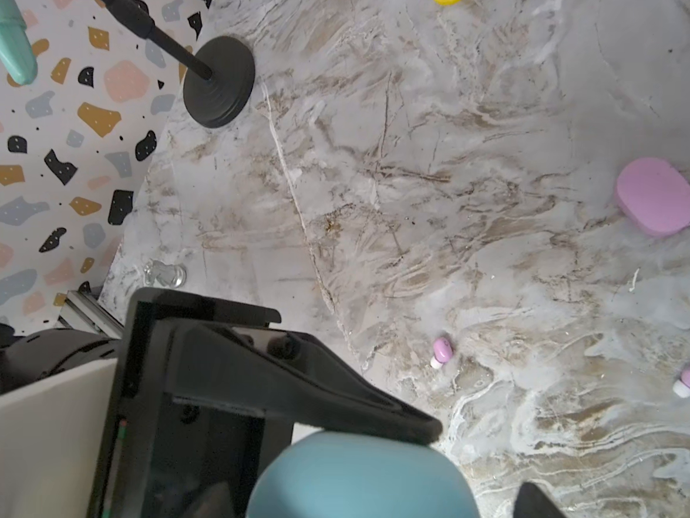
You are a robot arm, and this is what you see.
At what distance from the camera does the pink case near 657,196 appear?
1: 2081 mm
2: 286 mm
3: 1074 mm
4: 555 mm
2
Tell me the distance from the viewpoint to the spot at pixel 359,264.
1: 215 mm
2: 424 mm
2
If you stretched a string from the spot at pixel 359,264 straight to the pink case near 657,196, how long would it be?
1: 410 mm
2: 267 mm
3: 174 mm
2
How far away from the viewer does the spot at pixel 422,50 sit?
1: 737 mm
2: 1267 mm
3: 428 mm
3
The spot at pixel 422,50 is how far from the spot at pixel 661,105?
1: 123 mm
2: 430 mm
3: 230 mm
3
